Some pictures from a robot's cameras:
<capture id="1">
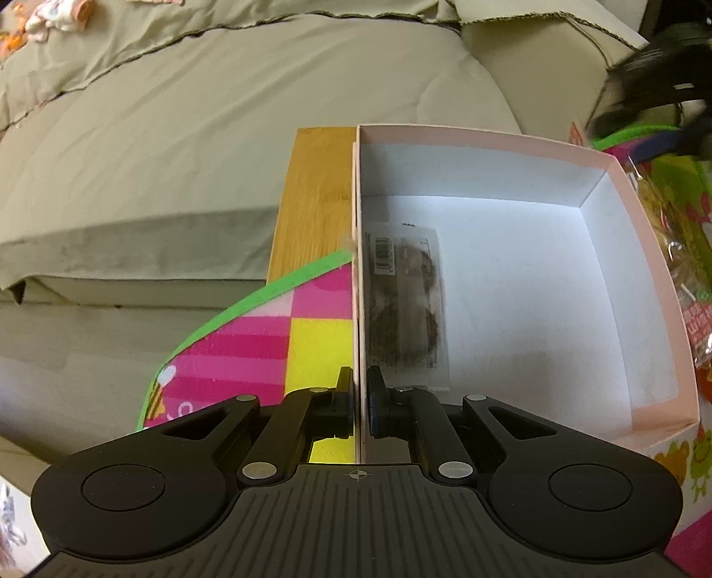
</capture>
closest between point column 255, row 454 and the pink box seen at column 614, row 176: point column 255, row 454
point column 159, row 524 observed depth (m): 0.04
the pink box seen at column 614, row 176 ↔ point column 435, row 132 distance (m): 0.15
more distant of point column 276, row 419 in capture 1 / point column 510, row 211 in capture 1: point column 510, row 211 in capture 1
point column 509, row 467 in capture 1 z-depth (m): 0.06
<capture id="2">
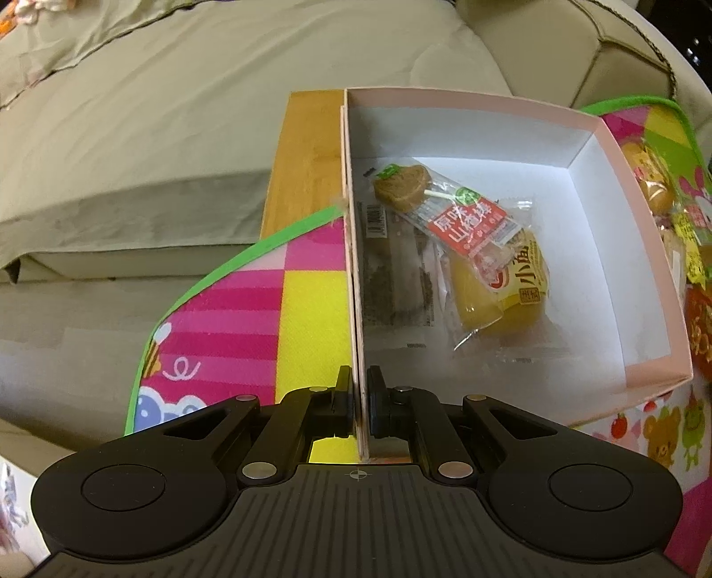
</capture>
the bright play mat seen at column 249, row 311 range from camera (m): 0.19
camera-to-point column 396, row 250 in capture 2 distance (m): 0.20
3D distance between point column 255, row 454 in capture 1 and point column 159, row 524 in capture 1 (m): 0.03
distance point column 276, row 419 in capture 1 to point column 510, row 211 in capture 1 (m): 0.22
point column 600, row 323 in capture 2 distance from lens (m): 0.19
